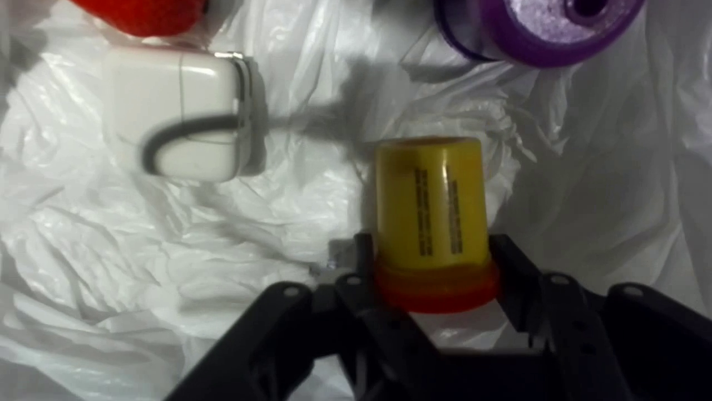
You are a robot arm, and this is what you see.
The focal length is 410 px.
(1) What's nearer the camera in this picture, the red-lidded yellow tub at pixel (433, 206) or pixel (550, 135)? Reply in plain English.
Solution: Between the red-lidded yellow tub at pixel (433, 206) and pixel (550, 135), the one that comes first in depth is the red-lidded yellow tub at pixel (433, 206).
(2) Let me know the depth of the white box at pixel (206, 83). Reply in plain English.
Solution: Looking through the camera, the white box at pixel (206, 83) is about 13.5 cm away.
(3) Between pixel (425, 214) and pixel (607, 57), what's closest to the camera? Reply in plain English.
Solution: In this photo, of pixel (425, 214) and pixel (607, 57), the one closer to the camera is pixel (425, 214).
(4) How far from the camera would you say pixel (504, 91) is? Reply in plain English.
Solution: The distance between the camera and pixel (504, 91) comes out to 16.4 cm.
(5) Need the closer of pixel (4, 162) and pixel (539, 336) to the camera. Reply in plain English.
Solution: Between pixel (4, 162) and pixel (539, 336), the lens is nearest to pixel (539, 336).
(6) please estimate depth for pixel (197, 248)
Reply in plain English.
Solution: In this image, the depth of pixel (197, 248) is roughly 18.2 cm.
